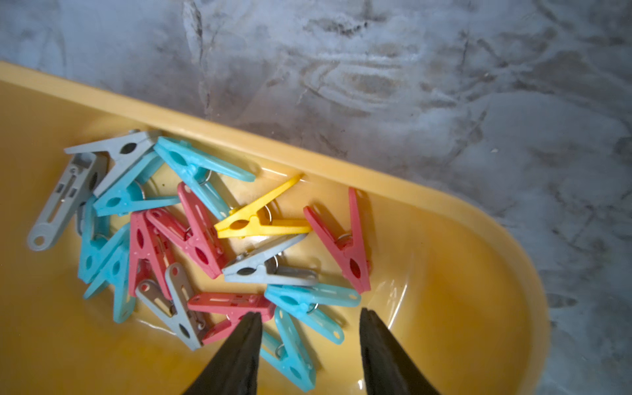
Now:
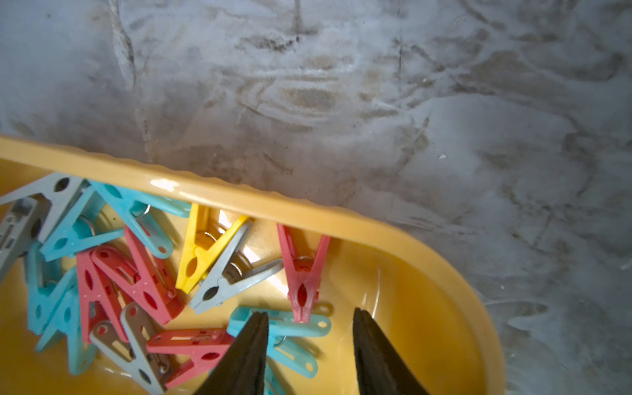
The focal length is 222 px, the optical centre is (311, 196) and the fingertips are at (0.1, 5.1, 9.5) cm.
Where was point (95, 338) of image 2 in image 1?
[139, 293]
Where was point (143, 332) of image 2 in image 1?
[183, 291]
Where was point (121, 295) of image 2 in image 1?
[166, 256]
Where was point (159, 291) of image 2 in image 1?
[210, 247]
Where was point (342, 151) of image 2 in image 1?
[397, 138]
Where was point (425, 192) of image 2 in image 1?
[472, 183]
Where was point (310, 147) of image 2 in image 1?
[366, 132]
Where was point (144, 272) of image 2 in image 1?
[196, 228]
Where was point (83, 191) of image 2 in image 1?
[144, 156]
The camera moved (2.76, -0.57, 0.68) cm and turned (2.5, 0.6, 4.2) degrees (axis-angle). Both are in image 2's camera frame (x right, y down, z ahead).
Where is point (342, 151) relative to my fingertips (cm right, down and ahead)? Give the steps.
Same point in image 1: (397, 138)
Lens distortion: small
With the camera's turn undone = (397, 138) rotated by (-2.5, -0.6, -4.2) degrees = (389, 142)
Parallax in x = 389 - 342 = 47 px
Pixels from centre = 389 - 311 = 78 px
Depth = (focal length × move right - pixels from centre × move ahead) / parallax = (222 × 2.76 - 78 × 0.68) / 47 = (612.72 - 53.04) / 47 = 559.68 / 47 = 11.9 cm
Right of the camera = (x - centre x) × depth / focal length = (342 - 311) × 11.9 / 222 = 1.7 cm
Down from the camera = (y - centre y) × depth / focal length = (151 - 196) × 11.9 / 222 = -2.4 cm
Offset = (right, down, depth) - fingertips = (1.7, -2.4, 11.9) - (0.1, 5.1, 9.5) = (1.6, -7.5, 2.4) cm
If I closed now, would that point be between the fingertips? no
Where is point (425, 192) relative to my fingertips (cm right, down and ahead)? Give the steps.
Same point in image 1: (472, 183)
Lens distortion: small
With the camera's turn undone = (472, 183) rotated by (-2.5, -0.6, -4.2) degrees = (467, 181)
Parallax in x = 467 - 425 = 42 px
Pixels from centre = 467 - 311 = 156 px
Depth = (focal length × move right - pixels from centre × move ahead) / parallax = (222 × 2.76 - 156 × 0.68) / 42 = (612.72 - 106.08) / 42 = 506.64 / 42 = 12.1 cm
Right of the camera = (x - centre x) × depth / focal length = (425 - 311) × 12.1 / 222 = 6.2 cm
Down from the camera = (y - centre y) × depth / focal length = (192 - 196) × 12.1 / 222 = -0.2 cm
Offset = (right, down, depth) - fingertips = (6.2, -0.2, 12.1) - (0.1, 5.1, 9.5) = (6.1, -5.3, 2.6) cm
If I closed now, would that point be between the fingertips? no
